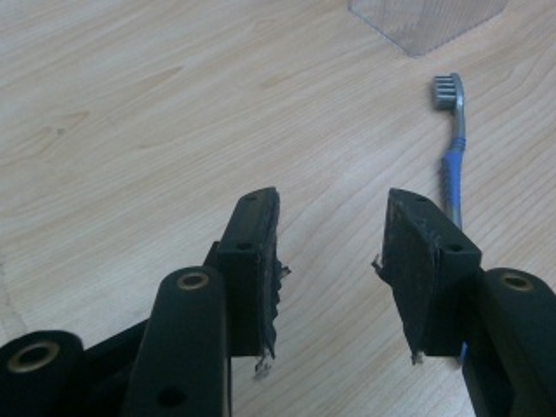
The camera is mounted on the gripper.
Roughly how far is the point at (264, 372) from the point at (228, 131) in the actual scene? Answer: 15 cm
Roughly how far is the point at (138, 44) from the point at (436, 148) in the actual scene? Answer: 23 cm
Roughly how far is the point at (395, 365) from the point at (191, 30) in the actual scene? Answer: 28 cm
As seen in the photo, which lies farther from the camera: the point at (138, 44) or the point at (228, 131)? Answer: The point at (138, 44)
